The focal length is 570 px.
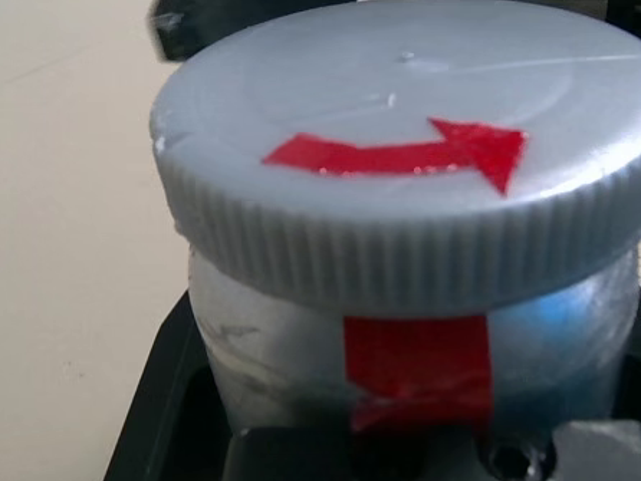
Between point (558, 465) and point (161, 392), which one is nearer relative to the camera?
point (558, 465)

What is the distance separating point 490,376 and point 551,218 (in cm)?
1.9

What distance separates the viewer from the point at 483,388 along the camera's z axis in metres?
0.060

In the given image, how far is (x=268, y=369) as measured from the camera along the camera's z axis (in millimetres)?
68

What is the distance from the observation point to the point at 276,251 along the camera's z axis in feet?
0.183

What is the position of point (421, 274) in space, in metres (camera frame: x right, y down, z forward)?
(0.010, 0.003, 0.053)

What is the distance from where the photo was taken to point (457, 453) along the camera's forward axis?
58 millimetres

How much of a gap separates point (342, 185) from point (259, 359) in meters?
0.026

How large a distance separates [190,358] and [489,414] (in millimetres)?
45

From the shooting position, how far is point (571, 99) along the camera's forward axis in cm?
6.1

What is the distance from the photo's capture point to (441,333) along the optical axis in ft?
0.194

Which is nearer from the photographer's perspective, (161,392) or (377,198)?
(377,198)

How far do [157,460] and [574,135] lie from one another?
63mm

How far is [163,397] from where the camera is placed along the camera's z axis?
8.1 centimetres

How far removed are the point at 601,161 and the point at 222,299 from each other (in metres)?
0.045

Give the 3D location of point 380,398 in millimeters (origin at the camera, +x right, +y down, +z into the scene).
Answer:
(6, 17, 61)

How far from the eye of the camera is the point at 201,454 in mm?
83

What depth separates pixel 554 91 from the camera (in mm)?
63

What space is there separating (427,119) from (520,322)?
2.4cm

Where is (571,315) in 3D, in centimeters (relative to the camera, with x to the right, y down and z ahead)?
(2.8, 0.8, 6.3)
